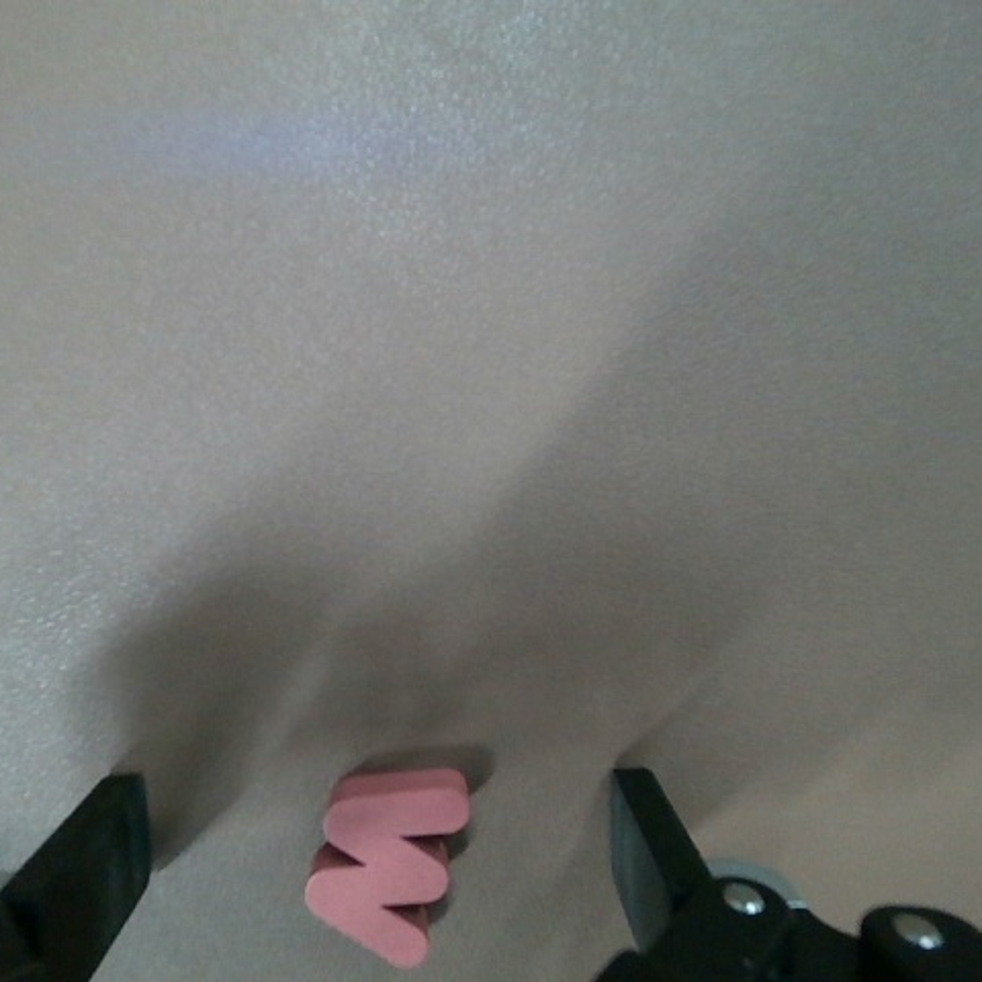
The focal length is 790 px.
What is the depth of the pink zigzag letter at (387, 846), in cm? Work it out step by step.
Physical span ~ 3.3 cm
Endpoints: (359, 942), (410, 771)
Span in the image = sqrt((410 - 359)**2 + (942 - 771)**2) = 178 px
Distance = focal length * physical span / span in the image = 790 * 3.3 / 178 = 14.6 cm
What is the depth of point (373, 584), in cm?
13.8
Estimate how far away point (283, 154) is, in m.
0.127
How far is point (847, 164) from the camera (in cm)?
12.8
